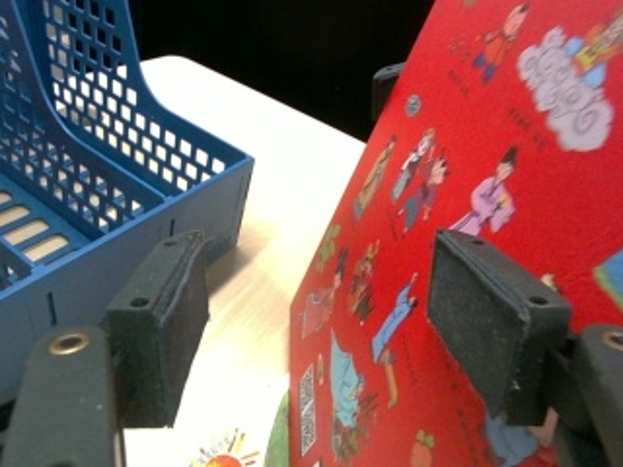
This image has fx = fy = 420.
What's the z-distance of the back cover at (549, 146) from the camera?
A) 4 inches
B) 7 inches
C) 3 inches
A) 4 inches
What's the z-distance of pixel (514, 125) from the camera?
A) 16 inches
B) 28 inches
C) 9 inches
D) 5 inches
D) 5 inches
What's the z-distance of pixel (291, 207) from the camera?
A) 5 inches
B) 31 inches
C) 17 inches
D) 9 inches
C) 17 inches
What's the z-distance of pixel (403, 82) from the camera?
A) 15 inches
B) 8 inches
B) 8 inches
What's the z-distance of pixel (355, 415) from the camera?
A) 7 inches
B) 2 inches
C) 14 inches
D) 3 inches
A) 7 inches
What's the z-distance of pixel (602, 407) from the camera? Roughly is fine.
2 inches
